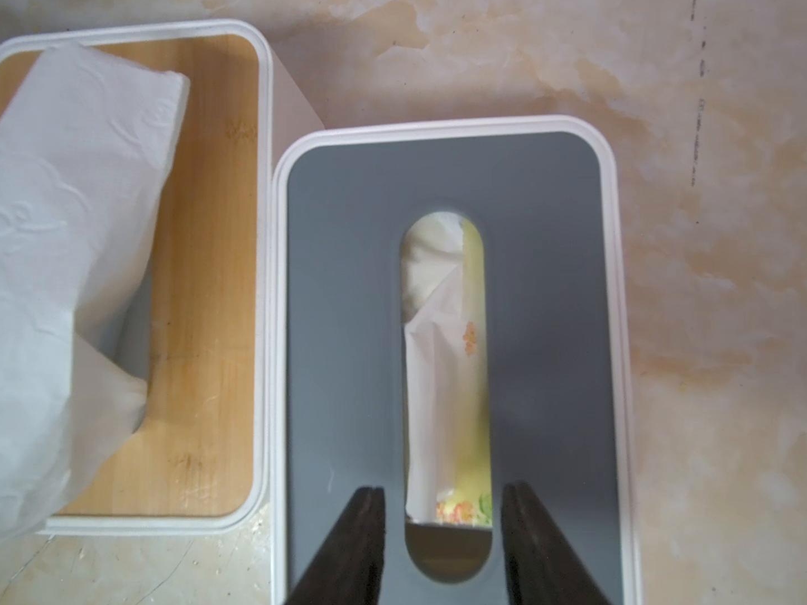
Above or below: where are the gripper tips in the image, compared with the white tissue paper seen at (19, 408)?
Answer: below
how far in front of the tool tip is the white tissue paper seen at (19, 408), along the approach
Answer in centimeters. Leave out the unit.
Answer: 0.9
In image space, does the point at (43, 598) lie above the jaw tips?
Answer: no
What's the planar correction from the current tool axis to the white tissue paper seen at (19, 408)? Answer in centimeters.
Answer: left by 10.5, up by 2.4
